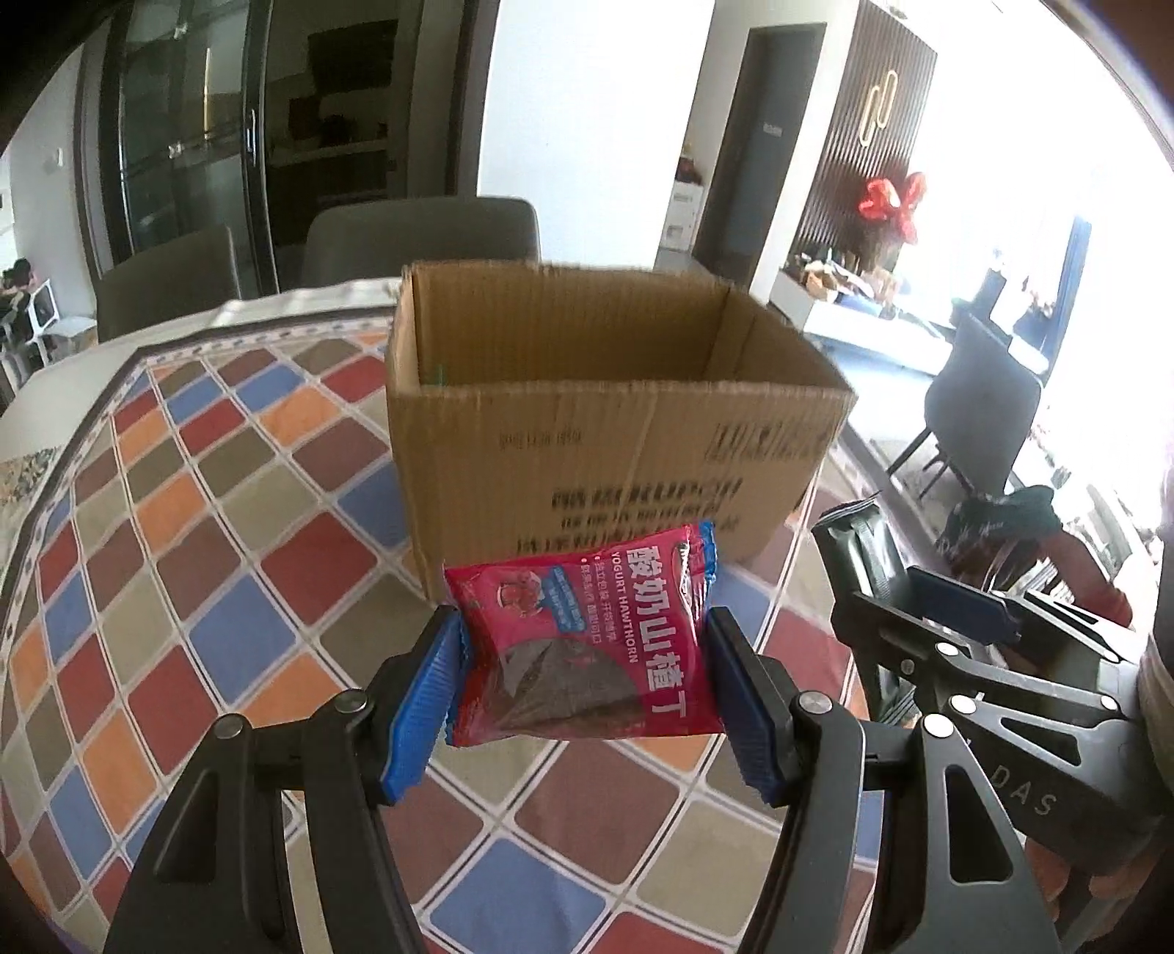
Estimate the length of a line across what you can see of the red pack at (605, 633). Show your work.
True size: about 5.9 cm
Opposite edges: (471, 639), (700, 629)
Apparent size = sqrt((700 - 471)^2 + (639 - 629)^2) = 229 px
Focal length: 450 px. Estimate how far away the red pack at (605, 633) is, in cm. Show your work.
Distance = focal length * true size / apparent size = 450 * 5.9 / 229 = 11.6 cm
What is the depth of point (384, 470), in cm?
32.0
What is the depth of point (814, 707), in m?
0.07
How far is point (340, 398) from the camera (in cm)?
37.0
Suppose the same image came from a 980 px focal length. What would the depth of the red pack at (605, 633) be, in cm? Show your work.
Distance = focal length * true size / apparent size = 980 * 5.9 / 229 = 25.2 cm
